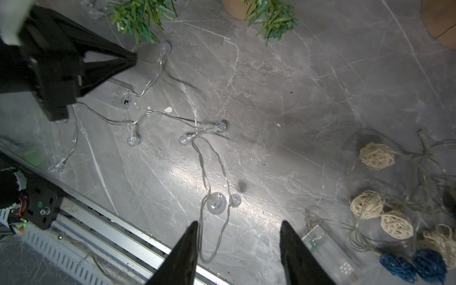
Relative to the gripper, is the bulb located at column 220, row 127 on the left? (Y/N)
Y
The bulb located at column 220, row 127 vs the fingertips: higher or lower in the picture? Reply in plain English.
The bulb located at column 220, row 127 is higher in the picture.
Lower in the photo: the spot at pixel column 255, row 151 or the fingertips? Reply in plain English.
In the photo, the fingertips appear lower than the spot at pixel column 255, row 151.
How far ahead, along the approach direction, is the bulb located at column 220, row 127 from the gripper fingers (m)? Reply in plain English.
Around 0.164 m forward.
